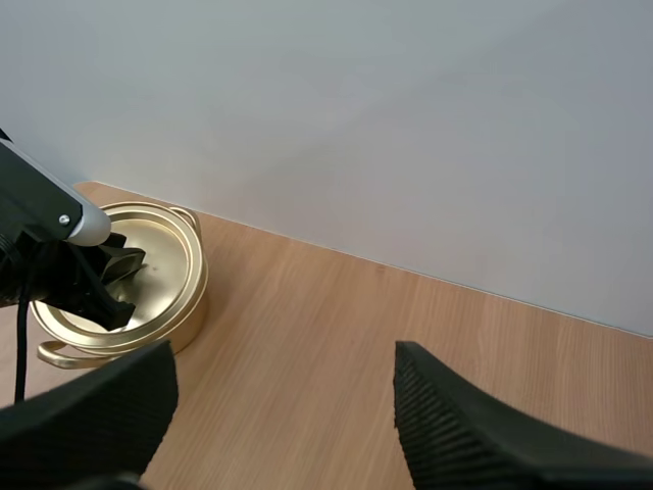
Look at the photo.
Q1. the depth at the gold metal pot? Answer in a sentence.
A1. From the viewpoint of this photo, the gold metal pot is 16.7 in away.

